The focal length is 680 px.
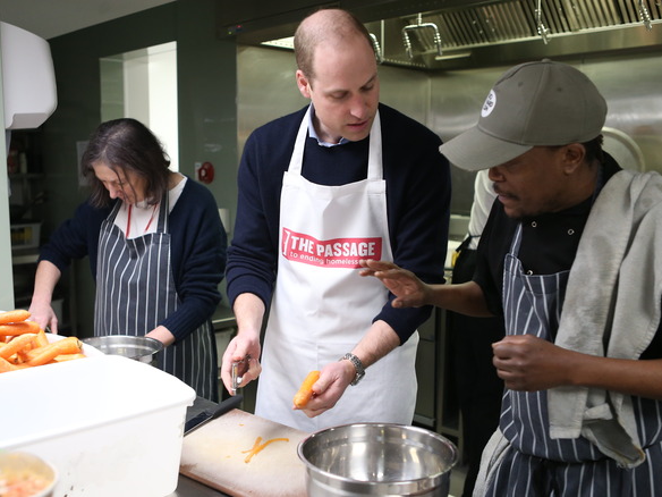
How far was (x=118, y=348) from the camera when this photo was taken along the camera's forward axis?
5.96 ft

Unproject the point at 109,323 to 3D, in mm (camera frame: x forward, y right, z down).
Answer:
(2498, -820, 279)

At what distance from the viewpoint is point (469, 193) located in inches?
162

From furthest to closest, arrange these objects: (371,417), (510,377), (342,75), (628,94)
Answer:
(628,94), (371,417), (342,75), (510,377)

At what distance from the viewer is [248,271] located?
1916 mm

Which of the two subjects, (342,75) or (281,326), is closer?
(342,75)

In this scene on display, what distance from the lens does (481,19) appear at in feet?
12.1

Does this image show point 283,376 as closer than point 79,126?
Yes

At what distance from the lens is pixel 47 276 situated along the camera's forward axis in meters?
2.55

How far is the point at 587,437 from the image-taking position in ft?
4.36

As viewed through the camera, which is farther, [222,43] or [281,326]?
[222,43]

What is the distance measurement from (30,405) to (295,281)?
0.86 m

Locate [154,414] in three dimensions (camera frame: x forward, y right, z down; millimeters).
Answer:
(1096, -286, 269)

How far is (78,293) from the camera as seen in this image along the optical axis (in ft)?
17.1

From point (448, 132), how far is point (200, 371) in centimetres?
237

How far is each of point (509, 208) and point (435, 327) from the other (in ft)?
6.88

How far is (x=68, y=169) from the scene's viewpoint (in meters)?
5.14

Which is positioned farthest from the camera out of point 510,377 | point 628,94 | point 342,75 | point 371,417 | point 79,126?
point 79,126

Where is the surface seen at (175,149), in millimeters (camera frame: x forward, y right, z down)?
(4363, -1005, -640)

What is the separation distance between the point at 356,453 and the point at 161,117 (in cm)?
377

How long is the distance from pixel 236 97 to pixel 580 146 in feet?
8.99

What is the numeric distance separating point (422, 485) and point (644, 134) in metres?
2.95

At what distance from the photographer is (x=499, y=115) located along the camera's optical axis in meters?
1.33
